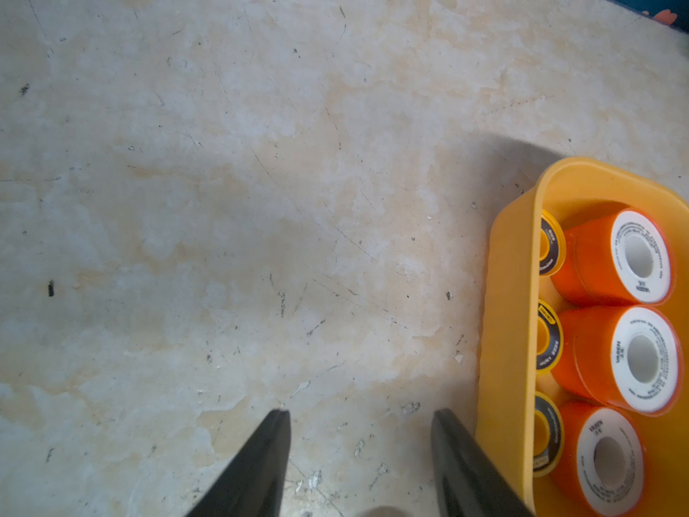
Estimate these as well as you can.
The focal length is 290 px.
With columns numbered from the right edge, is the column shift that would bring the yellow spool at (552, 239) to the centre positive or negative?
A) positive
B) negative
A)
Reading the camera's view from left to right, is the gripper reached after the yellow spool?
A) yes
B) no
B)
